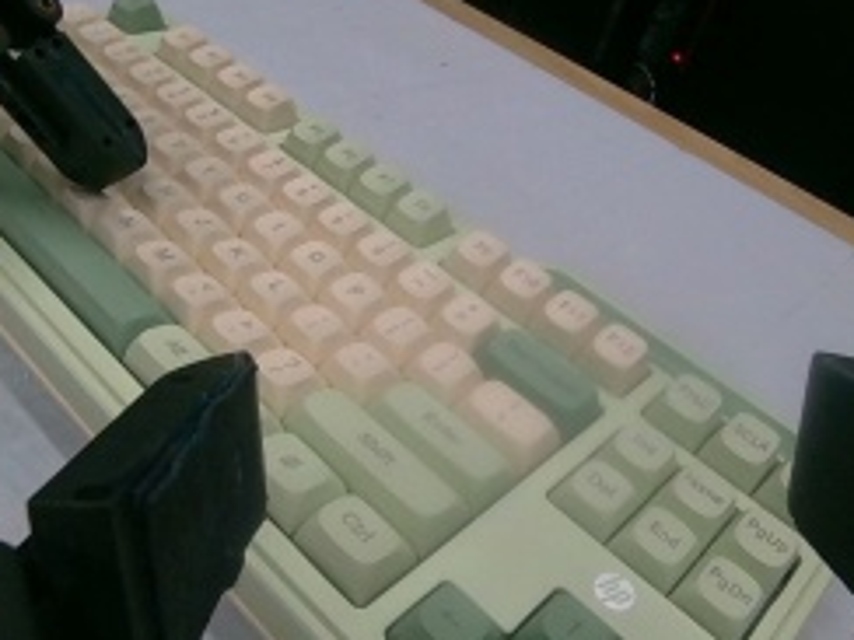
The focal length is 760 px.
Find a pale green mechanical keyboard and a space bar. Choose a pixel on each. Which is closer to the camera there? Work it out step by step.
Pale green mechanical keyboard: pixel (533, 578), depth: about 17.7 cm
Space bar: pixel (96, 285), depth: about 20.6 cm
Compare the depths: 17.7 < 20.6
Closer: pale green mechanical keyboard
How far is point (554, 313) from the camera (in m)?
0.234
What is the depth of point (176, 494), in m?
0.072
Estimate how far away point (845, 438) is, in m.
0.089
